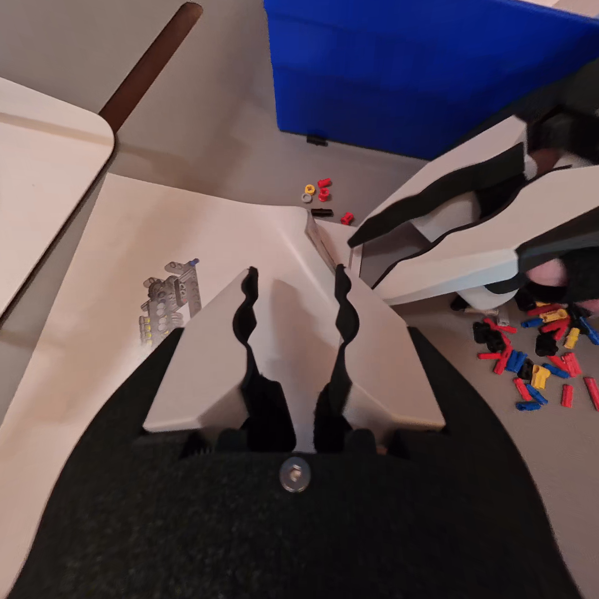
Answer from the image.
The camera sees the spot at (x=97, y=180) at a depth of 7.3 in.
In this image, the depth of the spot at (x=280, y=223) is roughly 7.4 in.
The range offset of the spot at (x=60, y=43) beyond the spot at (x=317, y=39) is 2.6 in.
